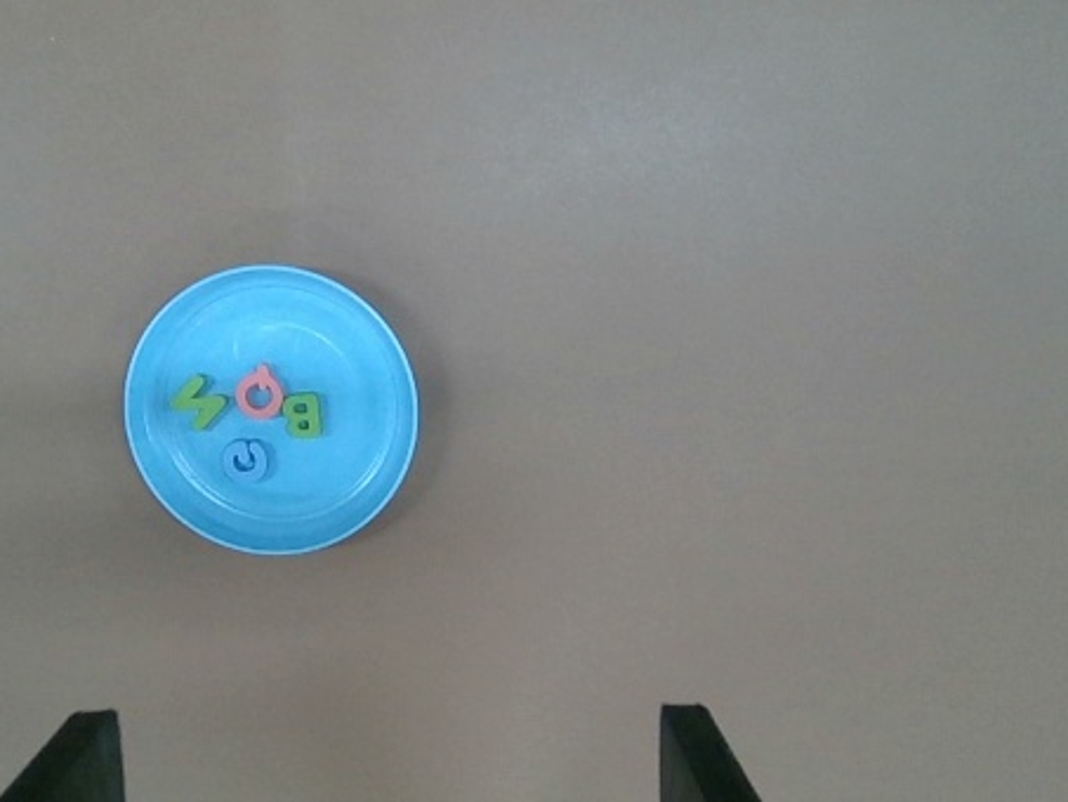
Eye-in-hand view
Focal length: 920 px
width (the blue plate at pixel (269,385)) (metres): 0.196
